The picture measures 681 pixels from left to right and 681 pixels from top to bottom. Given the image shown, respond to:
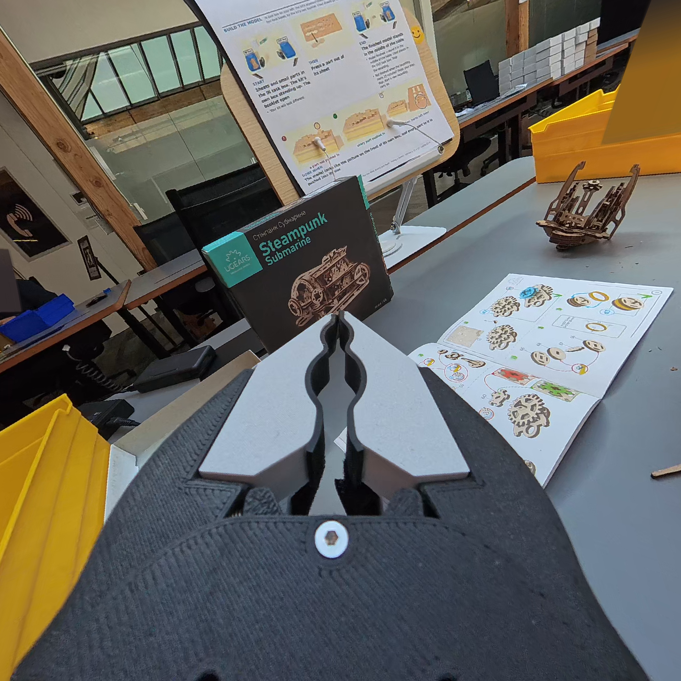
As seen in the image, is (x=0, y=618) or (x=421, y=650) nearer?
(x=421, y=650)

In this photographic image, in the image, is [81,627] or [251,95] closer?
[81,627]

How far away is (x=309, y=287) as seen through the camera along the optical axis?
1.115 ft

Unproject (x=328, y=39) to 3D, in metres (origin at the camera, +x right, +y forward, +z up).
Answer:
(-0.016, 0.402, 0.424)

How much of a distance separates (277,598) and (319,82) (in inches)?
21.28

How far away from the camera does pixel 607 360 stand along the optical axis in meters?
0.22

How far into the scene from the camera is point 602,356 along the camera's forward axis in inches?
8.95

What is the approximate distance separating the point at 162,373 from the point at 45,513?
283 millimetres

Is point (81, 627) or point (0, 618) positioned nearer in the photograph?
point (81, 627)

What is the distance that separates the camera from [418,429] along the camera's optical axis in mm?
74

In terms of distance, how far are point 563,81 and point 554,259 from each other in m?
3.35

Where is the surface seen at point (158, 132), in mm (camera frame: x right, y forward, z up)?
(-2092, 3287, 2394)

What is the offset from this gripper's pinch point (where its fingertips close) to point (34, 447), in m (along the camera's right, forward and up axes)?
(-0.313, 0.140, -0.124)

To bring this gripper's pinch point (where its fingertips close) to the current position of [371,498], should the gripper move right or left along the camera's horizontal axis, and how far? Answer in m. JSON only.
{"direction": "right", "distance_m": 0.023}

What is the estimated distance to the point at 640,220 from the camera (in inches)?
14.10

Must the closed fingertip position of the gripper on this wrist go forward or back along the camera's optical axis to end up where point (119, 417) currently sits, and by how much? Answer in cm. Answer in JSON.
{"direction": "forward", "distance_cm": 24.7}

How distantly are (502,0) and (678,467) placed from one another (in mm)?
7200

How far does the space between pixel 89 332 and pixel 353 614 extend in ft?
6.08

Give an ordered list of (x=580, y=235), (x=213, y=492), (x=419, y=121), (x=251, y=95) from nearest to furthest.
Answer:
(x=213, y=492) < (x=580, y=235) < (x=251, y=95) < (x=419, y=121)

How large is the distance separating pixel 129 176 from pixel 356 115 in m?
4.08

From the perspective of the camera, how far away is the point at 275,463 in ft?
0.22

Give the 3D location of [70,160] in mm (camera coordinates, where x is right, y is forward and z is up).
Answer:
(-1778, 1883, 1184)

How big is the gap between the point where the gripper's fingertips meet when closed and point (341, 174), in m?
0.35

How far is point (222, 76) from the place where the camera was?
37.0cm

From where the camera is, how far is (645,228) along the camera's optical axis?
34.2 centimetres

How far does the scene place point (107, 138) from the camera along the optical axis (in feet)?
10.17

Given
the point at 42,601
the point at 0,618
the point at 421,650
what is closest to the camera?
the point at 421,650
